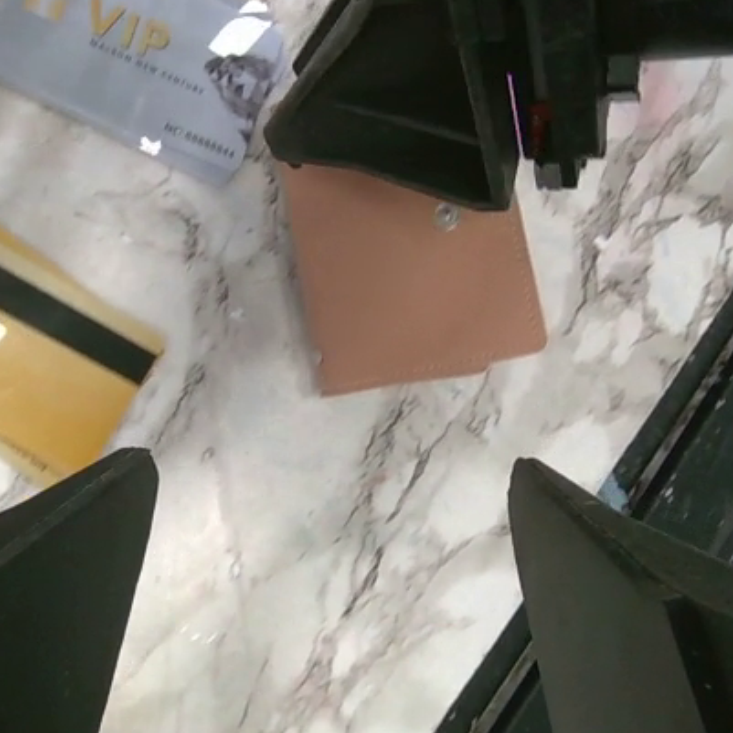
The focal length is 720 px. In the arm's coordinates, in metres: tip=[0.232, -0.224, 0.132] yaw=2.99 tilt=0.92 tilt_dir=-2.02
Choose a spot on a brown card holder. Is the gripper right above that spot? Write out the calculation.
Brown card holder: at (417, 295)
Going straight down, the gripper lands at: (225, 435)
Error right in the image ≈ 0.065 m
Error up in the image ≈ 0.050 m
Image right, in the arm's axes = (cos(yaw), sin(yaw)) = (cos(2.99), sin(2.99)) = (-0.989, 0.151)
Image up, in the arm's axes = (-sin(yaw), cos(yaw)) = (-0.151, -0.989)
Move = error right · image right + error up · image up = 0.065 · (-0.989, 0.151) + 0.050 · (-0.151, -0.989) = (-0.072, -0.040) m
New position = tip + move = (0.232, -0.224) + (-0.072, -0.040) = (0.160, -0.264) m
Length of the move = √((-0.072)² + (-0.040)²) = 0.082 m
Lined up (within 0.02 m)? 0.082 ≥ 0.02, so no
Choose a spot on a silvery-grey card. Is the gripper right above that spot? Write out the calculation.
Silvery-grey card: at (105, 35)
Going straight down, the gripper lands at: (225, 435)
Error right in the image ≈ -0.041 m
Error up in the image ≈ 0.134 m
Image right, in the arm's axes = (cos(yaw), sin(yaw)) = (cos(2.99), sin(2.99)) = (-0.989, 0.151)
Image up, in the arm's axes = (-sin(yaw), cos(yaw)) = (-0.151, -0.989)
Move = error right · image right + error up · image up = -0.041 · (-0.989, 0.151) + 0.134 · (-0.151, -0.989) = (0.020, -0.139) m
New position = tip + move = (0.232, -0.224) + (0.020, -0.139) = (0.252, -0.363) m
Length of the move = √(0.020² + (-0.139)²) = 0.140 m
Lined up (within 0.02 m)? 0.140 ≥ 0.02, so no
